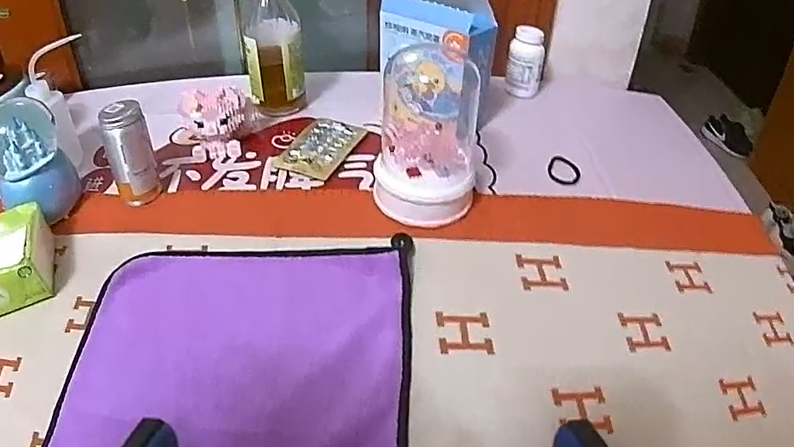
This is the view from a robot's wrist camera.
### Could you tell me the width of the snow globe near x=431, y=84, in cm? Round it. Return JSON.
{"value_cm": 9}

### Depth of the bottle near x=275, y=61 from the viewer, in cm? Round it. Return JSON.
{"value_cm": 60}

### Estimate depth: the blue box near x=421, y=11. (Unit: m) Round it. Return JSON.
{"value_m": 0.53}

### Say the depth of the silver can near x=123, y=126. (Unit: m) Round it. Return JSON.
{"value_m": 0.49}

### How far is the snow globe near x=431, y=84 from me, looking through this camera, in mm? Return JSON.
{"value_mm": 427}

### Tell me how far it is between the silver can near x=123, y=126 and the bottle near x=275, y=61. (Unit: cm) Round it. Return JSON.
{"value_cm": 22}

